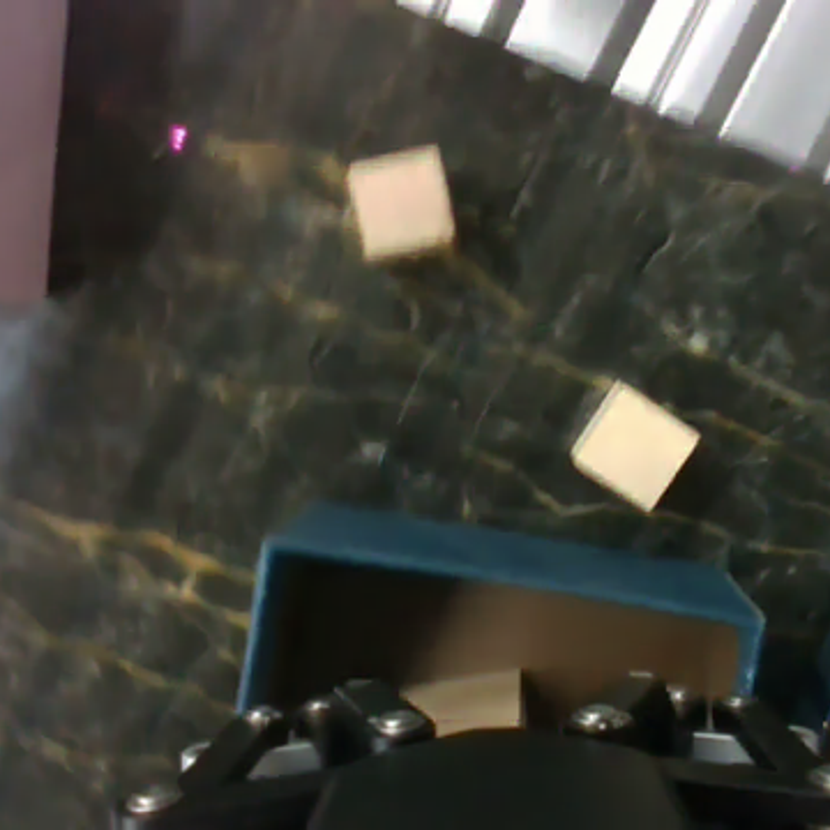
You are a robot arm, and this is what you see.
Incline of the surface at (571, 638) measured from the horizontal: 1 deg
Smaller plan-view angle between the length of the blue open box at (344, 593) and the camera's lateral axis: 4 deg
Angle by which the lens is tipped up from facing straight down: 8 deg
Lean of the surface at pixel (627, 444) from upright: 85 deg
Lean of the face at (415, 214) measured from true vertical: 89 deg
